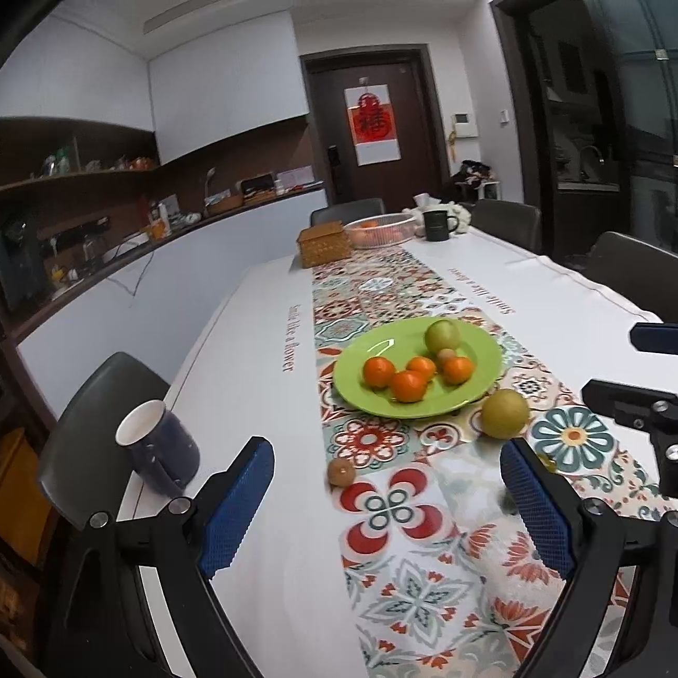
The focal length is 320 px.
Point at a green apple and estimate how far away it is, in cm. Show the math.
Position in the image: (442, 335)
Edge pixels: (424, 341), (459, 331)
Size in pixels = √((459 - 424)² + (341 - 331)²) = 36 px
True size ≈ 4.7 cm
Depth = focal length · true size / size in pixels = 320 · 4.7 / 36 = 41.8 cm
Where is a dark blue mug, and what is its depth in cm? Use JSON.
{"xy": [159, 451], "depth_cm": 27.3}
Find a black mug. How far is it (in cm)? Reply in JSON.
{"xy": [439, 225], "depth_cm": 97.2}
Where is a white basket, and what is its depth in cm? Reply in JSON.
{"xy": [383, 230], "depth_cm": 100.8}
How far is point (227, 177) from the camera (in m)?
1.816
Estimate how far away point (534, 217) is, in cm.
80.5
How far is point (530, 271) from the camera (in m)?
0.670
